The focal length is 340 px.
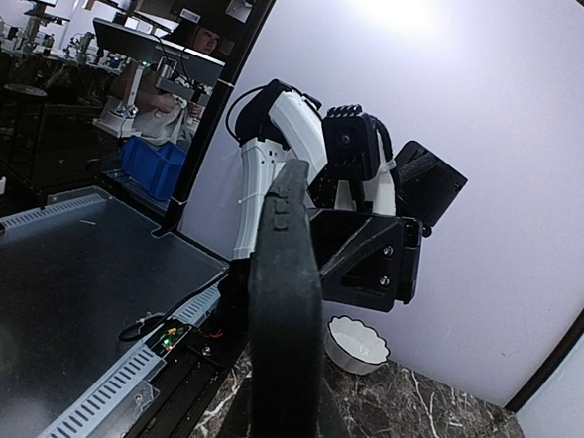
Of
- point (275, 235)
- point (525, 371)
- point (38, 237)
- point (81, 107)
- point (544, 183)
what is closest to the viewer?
point (275, 235)

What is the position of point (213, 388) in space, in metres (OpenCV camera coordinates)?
(-0.106, 0.233, 0.418)

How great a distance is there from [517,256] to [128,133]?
1.279m

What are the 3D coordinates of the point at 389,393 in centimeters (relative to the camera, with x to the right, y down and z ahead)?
(18.5, 32.9, 56.6)

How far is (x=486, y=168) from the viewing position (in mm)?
619

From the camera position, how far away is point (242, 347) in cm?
52.7

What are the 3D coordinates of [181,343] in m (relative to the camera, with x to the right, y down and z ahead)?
(-0.164, 0.187, 0.468)

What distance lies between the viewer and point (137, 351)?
0.409 meters

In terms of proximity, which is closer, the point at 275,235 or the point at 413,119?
the point at 275,235

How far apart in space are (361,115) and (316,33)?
0.503 meters

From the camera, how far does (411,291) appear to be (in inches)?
9.50

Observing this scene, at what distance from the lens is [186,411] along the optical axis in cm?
36.2

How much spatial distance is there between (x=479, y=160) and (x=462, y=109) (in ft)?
0.355

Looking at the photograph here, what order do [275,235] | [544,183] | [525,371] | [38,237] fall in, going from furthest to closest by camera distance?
[525,371], [544,183], [38,237], [275,235]

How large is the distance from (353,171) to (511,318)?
0.689m

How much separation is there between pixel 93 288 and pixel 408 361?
2.239ft

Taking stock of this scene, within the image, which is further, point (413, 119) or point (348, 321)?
point (348, 321)

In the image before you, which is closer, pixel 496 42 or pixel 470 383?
pixel 496 42

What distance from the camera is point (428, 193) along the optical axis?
28.9 cm

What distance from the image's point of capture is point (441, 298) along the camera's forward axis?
0.688 meters

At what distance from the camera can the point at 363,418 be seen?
0.481 metres

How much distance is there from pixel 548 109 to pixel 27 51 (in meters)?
3.687

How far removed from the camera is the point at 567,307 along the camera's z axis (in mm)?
634
